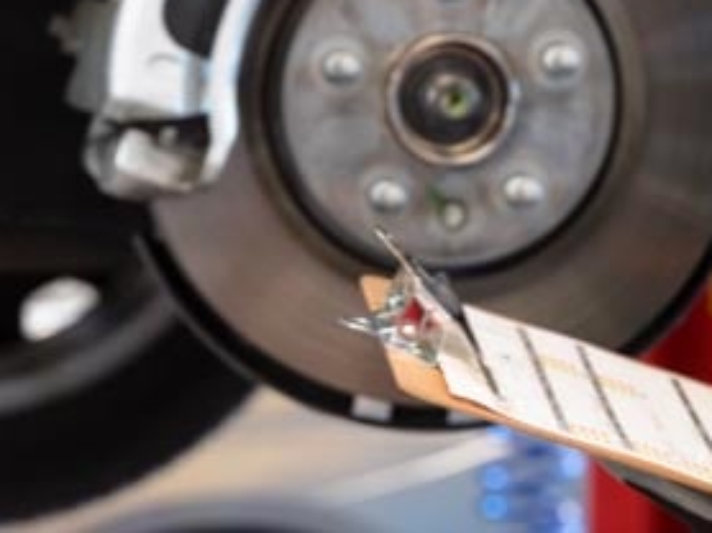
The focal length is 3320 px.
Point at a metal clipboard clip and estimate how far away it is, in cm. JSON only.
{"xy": [418, 313], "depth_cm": 130.8}
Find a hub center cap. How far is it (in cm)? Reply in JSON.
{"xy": [452, 98], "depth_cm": 159.0}
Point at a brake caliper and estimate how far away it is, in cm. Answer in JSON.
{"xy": [144, 11], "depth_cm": 152.8}
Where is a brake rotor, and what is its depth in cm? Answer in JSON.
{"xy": [472, 93], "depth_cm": 158.9}
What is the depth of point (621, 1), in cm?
160.2
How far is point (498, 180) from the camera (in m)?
1.592
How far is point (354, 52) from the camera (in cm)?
158.3
